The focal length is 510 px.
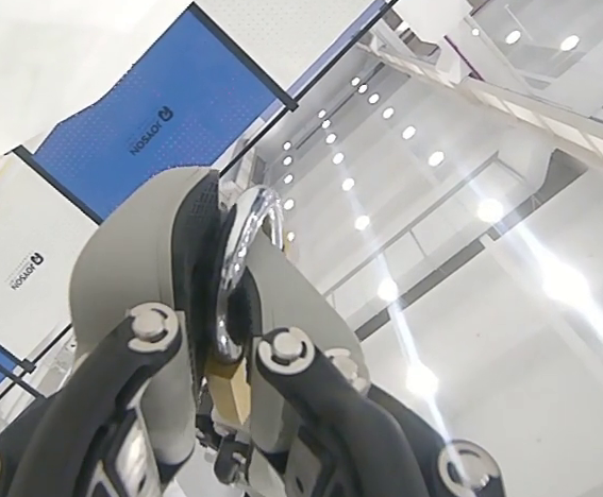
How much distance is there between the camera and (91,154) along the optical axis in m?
3.334

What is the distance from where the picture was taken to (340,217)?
10715 millimetres

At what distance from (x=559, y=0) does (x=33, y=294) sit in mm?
10353

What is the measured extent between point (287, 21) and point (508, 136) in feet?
24.748

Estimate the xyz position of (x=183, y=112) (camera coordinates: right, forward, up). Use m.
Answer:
(-0.760, 3.201, 0.886)

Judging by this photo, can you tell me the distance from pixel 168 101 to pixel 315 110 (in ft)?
29.017

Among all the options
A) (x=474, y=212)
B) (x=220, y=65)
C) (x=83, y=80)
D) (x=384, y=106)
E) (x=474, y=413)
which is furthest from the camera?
(x=384, y=106)

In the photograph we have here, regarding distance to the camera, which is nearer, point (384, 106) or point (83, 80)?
point (83, 80)

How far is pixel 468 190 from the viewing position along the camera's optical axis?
31.273 feet

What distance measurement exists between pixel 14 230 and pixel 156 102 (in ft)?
5.406

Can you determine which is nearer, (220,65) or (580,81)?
(220,65)

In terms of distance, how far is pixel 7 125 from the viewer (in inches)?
14.01

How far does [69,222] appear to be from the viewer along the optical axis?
370.1cm

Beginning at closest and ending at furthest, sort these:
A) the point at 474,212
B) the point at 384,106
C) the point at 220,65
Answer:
the point at 220,65 < the point at 474,212 < the point at 384,106

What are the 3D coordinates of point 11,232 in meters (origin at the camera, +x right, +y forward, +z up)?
(-2.273, 3.721, 0.122)

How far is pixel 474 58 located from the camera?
31.532ft

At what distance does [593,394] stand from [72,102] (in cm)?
892.4

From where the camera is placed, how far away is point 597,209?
8.756m

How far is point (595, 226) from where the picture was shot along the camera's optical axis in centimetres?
869.8

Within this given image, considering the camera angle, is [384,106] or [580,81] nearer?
[580,81]

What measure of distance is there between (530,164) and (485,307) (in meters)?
2.587

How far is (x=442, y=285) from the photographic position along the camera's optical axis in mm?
9431

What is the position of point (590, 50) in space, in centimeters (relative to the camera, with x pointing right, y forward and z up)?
(480.5, 881.1, 330.0)
